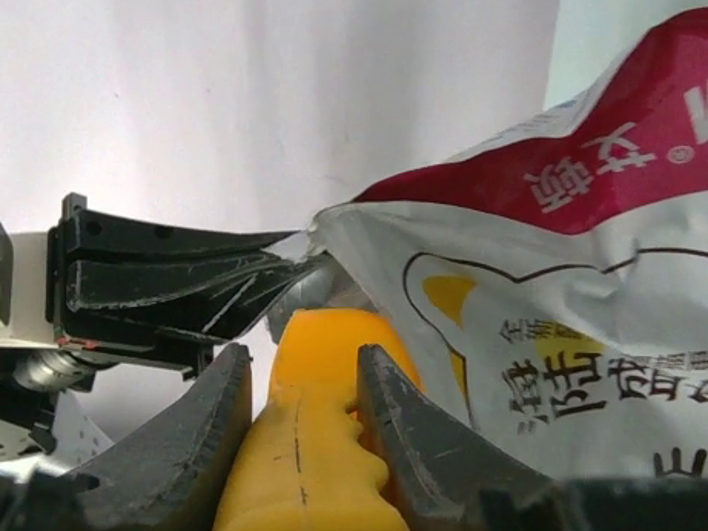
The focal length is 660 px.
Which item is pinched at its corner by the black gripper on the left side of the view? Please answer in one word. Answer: Bag
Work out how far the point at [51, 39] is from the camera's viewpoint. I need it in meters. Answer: 0.638
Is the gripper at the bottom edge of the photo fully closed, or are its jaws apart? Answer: The jaws are apart, with a yellow-orange object between them.
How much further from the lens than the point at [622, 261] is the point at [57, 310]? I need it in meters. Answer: 0.072
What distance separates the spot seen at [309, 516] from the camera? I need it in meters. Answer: 0.067
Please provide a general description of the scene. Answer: Two robotic grippers are at work in front of a pale, plain background. The one on the left pinches the corner of a red and white printed package with Chinese lettering, while the one at the bottom has a yellow-orange object with a wavy edge between its dark jaws.
